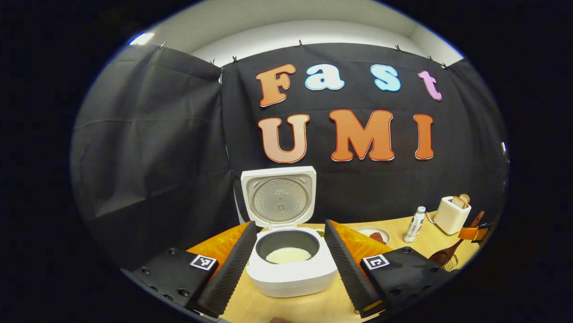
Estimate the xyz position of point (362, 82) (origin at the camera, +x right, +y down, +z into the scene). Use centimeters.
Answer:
(42.4, -50.7, 63.5)

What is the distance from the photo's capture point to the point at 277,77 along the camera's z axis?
84.6 centimetres

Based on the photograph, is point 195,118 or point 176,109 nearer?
point 176,109

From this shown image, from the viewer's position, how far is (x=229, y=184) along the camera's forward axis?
101.9 cm

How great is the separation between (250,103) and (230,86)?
0.285 metres

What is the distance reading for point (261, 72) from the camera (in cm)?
86.8

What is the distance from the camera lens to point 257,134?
95.6cm

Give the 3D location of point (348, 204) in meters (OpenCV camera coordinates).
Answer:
(0.345, 0.267, 0.734)

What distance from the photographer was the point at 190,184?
682 mm

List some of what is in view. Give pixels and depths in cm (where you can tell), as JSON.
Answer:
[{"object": "wire chopstick holder", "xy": [451, 264]}, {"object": "white rice cooker", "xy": [291, 273], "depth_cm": 25.1}]

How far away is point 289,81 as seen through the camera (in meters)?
0.804

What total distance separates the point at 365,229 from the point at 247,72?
4.541 ft

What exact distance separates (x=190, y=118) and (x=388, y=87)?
1.153 meters

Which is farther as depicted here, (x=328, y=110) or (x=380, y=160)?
(x=328, y=110)

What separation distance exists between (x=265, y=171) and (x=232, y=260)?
367 millimetres

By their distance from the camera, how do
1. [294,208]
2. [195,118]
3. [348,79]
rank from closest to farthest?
[294,208] → [348,79] → [195,118]

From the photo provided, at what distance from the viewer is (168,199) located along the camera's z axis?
0.531 meters

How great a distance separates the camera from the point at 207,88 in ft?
2.729
